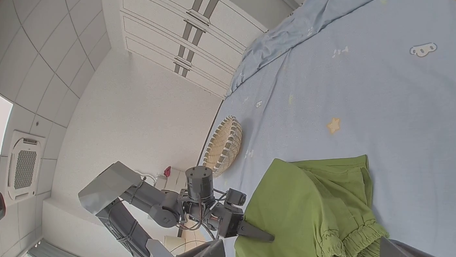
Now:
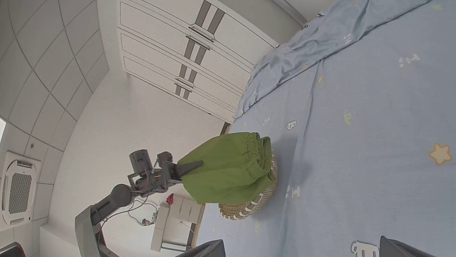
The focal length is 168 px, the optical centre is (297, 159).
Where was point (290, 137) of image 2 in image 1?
[256, 113]
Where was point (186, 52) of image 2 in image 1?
[184, 34]
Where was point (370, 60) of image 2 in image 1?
[318, 51]
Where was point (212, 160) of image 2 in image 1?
moved
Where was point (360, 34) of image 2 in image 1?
[319, 27]
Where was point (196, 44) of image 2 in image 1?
[193, 27]
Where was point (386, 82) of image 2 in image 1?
[320, 70]
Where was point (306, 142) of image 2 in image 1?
[264, 117]
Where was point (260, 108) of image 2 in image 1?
[244, 88]
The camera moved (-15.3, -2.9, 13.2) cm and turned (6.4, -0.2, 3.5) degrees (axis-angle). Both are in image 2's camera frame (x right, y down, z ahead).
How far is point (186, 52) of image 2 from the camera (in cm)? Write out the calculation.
In image 1: (184, 34)
Lens distortion: too large to triangulate
Estimated depth ≈ 124.6 cm
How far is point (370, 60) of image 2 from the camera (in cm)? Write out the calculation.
In image 1: (318, 51)
Lens distortion: too large to triangulate
Estimated depth ≈ 40.5 cm
